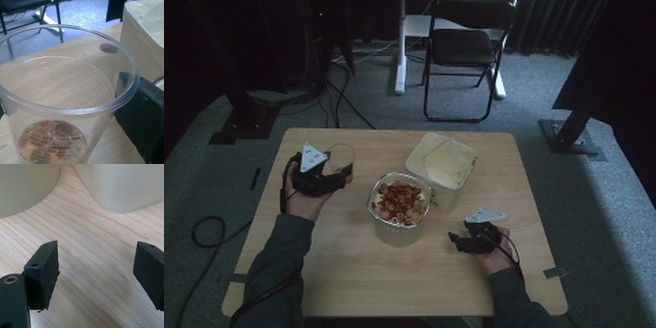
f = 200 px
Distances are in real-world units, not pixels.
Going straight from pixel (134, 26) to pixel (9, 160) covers 10 inches.
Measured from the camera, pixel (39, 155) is 4 inches away.
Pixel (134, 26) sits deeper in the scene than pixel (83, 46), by 6 inches.
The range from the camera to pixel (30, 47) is 4 inches.
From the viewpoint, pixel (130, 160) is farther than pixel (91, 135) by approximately 8 inches.
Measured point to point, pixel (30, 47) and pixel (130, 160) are 9 inches apart.
